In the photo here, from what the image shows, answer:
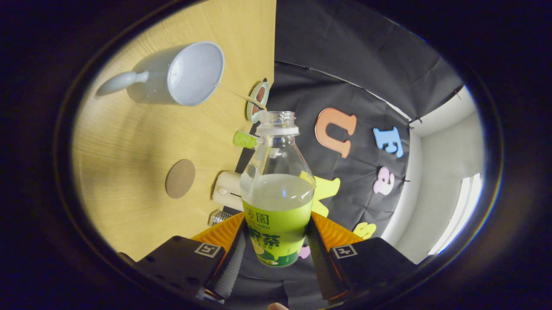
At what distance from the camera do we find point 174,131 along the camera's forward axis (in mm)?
230

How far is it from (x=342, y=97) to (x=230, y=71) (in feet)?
2.461

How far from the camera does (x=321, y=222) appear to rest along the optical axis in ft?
0.372

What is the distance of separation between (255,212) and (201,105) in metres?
0.328

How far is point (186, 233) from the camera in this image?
369 mm

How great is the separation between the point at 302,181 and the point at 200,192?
0.506 m

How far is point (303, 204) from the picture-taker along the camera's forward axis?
98mm

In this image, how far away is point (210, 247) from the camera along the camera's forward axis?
6.3cm

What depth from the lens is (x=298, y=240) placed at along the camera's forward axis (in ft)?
0.362

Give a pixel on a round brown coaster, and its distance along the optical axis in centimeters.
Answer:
[180, 178], 30.3 centimeters

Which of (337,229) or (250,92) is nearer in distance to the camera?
(337,229)

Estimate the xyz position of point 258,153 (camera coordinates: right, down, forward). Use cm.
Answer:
(-1.6, -0.4, 10.6)

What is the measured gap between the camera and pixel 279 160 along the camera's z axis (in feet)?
0.328

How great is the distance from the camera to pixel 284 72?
73.2 centimetres

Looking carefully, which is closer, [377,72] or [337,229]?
[337,229]

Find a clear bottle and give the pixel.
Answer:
[277, 189]

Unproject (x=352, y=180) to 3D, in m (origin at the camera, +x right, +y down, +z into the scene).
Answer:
(0.466, 0.166, 0.788)

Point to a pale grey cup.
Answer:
(181,75)

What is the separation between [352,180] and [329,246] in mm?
835

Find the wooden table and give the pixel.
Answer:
(130, 150)

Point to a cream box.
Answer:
[227,189]

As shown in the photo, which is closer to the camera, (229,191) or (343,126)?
(229,191)
